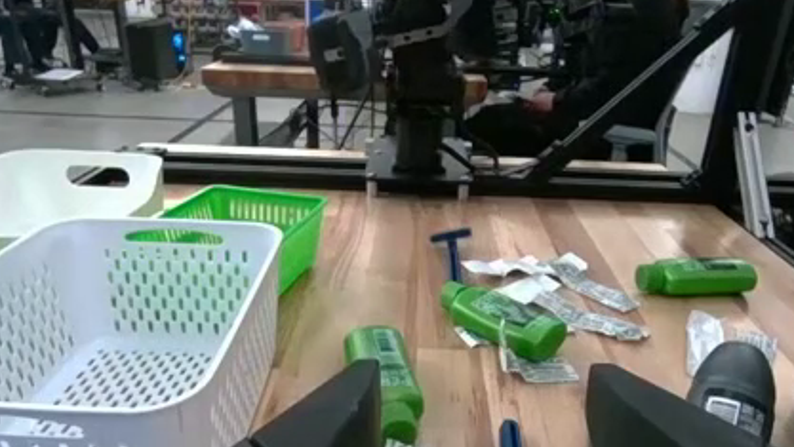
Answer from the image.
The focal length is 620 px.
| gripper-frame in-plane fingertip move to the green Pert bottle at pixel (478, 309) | 2 centimetres to the right / 10 centimetres down |
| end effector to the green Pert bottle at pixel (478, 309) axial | 30 centimetres |
